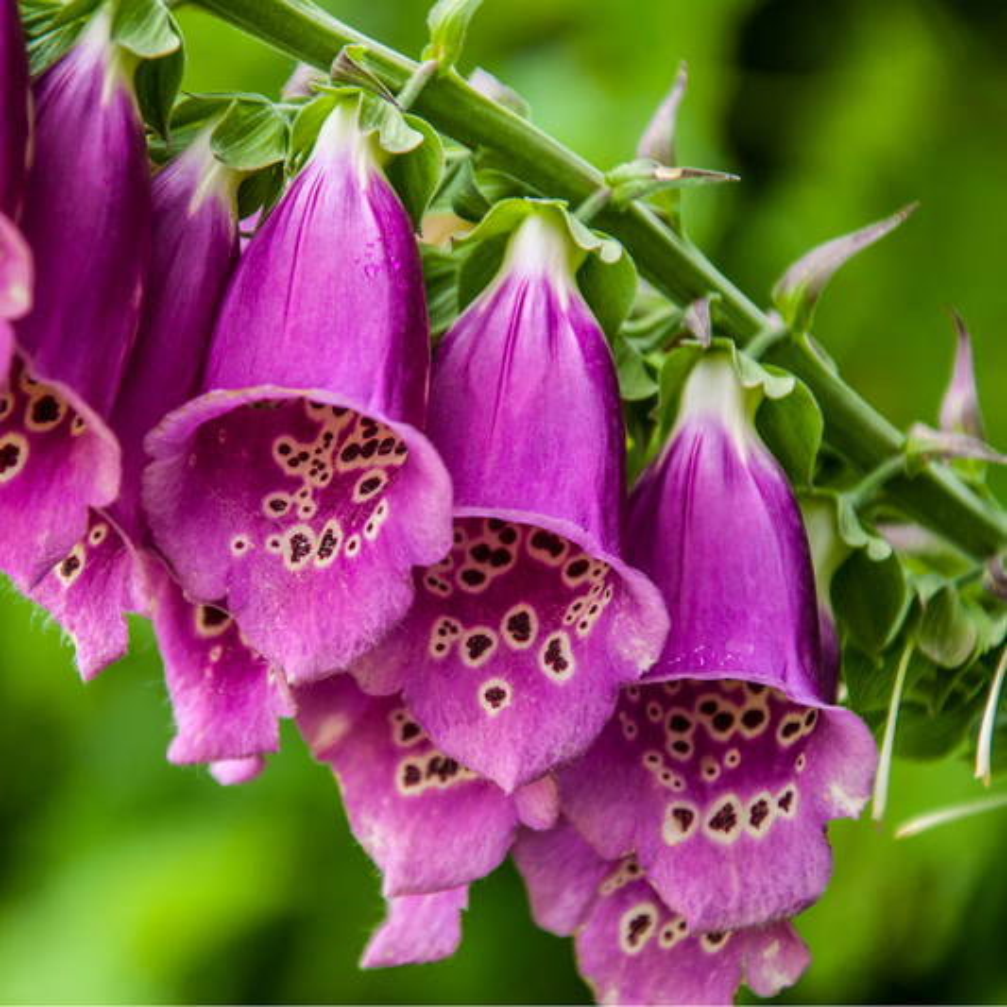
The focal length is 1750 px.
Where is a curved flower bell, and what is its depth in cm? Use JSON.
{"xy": [524, 524], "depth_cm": 14.9}
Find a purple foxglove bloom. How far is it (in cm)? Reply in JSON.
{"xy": [308, 424], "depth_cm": 14.8}
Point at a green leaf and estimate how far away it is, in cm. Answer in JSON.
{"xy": [161, 87], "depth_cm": 14.7}
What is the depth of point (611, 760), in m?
0.157
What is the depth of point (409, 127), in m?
0.147
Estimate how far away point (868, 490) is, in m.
0.174
